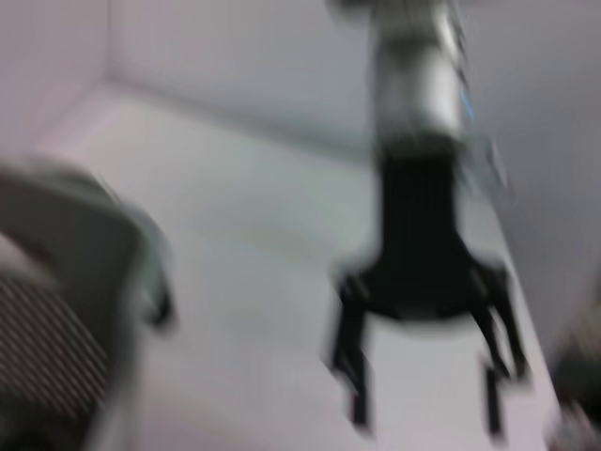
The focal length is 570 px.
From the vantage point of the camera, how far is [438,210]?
1.118 feet

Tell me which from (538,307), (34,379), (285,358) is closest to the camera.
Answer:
(34,379)

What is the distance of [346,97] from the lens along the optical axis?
836 millimetres

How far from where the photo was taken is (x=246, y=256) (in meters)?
0.634

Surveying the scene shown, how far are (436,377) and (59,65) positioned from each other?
53.5 cm

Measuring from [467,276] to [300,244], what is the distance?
367 millimetres

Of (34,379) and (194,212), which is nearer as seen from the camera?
(34,379)

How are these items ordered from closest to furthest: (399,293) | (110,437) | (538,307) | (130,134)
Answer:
1. (110,437)
2. (399,293)
3. (130,134)
4. (538,307)

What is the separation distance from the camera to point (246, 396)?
475mm

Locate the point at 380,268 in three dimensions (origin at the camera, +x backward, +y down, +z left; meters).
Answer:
(-0.335, 0.023, -0.051)

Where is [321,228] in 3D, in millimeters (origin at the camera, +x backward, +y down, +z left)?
(-716, -1, -34)

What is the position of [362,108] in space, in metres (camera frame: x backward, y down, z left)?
(-0.839, -0.177, -0.099)

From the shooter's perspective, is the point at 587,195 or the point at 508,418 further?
the point at 587,195

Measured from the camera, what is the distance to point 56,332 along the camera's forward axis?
0.361 metres

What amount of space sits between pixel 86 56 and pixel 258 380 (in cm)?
48.4

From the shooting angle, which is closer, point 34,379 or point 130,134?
point 34,379

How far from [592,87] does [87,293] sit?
711 mm

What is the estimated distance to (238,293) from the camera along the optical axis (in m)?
0.579

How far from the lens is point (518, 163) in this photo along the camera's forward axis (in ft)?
2.755

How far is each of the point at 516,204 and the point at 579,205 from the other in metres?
0.088

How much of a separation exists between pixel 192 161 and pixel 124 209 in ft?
1.580

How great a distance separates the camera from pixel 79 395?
380 mm

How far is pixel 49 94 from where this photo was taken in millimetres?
664
